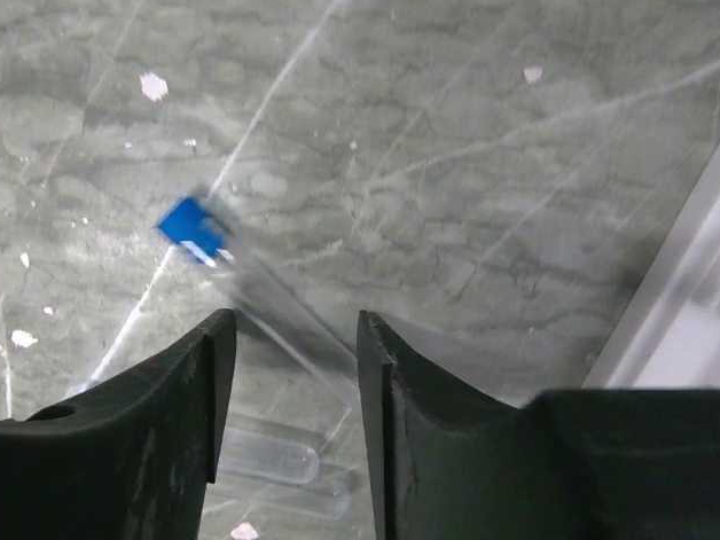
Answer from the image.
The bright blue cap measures two centimetres across.
